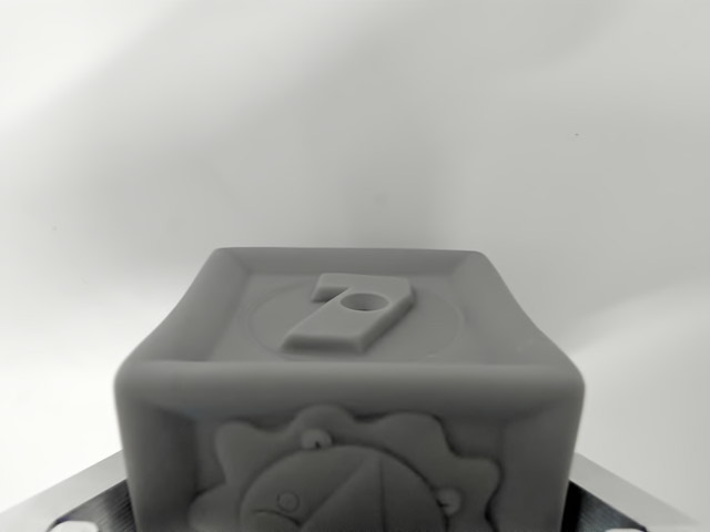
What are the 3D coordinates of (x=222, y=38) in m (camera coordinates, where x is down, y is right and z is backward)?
(-0.047, -0.029, -0.116)

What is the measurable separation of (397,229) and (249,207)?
0.112 feet

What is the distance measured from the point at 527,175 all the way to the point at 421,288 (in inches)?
1.69

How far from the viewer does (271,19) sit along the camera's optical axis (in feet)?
0.38

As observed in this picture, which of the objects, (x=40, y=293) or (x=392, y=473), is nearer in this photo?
(x=392, y=473)

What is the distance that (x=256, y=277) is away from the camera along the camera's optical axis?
0.10m

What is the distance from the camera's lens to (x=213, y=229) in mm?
128

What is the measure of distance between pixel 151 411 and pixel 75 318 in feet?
0.26

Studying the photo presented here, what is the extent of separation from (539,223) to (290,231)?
5.7 centimetres

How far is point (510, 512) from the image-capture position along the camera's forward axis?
0.08 m

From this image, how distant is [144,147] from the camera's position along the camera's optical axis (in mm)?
123

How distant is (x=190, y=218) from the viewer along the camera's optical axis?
0.13m

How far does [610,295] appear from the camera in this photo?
0.434 feet

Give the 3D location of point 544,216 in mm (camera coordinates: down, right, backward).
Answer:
(-12, 41, -127)

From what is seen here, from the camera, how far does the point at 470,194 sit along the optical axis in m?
0.13

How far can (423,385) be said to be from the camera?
69 mm

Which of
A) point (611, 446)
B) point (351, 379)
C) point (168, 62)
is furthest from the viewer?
point (611, 446)

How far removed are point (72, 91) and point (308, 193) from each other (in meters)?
0.05

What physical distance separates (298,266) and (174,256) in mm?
41

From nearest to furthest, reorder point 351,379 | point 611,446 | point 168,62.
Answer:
point 351,379 < point 168,62 < point 611,446

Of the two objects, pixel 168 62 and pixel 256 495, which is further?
pixel 168 62

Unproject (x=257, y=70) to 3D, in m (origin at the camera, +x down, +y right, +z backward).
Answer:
(-0.041, -0.022, -0.118)

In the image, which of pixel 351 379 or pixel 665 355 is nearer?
pixel 351 379
